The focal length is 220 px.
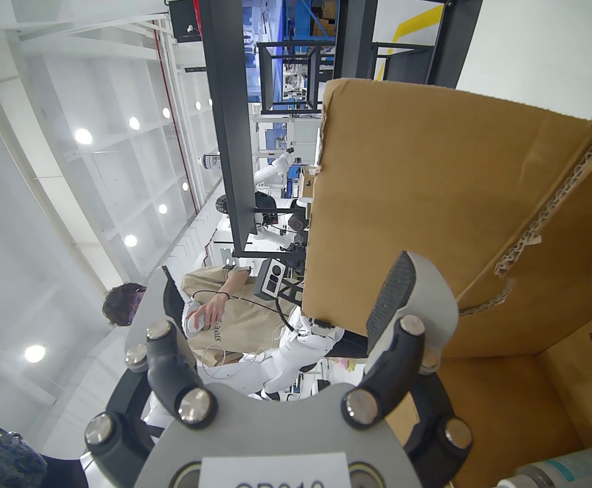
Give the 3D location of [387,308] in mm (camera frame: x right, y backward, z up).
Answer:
(37, -88, -27)

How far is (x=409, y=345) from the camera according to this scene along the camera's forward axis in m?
0.07

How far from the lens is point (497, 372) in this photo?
216 mm

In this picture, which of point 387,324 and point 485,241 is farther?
point 485,241

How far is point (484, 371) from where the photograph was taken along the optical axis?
0.710 feet

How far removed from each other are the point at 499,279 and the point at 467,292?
2.2 cm

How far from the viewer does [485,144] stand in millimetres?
111

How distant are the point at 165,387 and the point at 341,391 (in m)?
0.05

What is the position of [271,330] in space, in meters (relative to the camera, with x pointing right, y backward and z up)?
(-0.077, -0.842, -0.336)

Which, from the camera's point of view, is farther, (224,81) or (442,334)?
(224,81)

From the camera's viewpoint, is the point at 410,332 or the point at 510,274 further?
the point at 510,274

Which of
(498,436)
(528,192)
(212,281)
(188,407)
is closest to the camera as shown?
(188,407)

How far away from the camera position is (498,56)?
0.28 m

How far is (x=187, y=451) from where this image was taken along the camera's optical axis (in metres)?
0.06

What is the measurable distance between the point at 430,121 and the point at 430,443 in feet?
0.46

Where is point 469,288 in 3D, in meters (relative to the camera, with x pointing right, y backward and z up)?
(0.127, -0.156, -0.034)

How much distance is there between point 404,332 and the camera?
7.0 cm

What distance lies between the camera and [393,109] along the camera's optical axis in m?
0.12

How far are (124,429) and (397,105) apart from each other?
178 millimetres

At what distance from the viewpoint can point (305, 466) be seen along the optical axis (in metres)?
0.05

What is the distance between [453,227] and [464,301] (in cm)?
6.4

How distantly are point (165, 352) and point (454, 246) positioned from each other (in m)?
0.17

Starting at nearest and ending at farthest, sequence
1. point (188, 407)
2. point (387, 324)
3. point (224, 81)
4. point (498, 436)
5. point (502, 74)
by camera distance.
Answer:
point (188, 407) → point (387, 324) → point (498, 436) → point (502, 74) → point (224, 81)
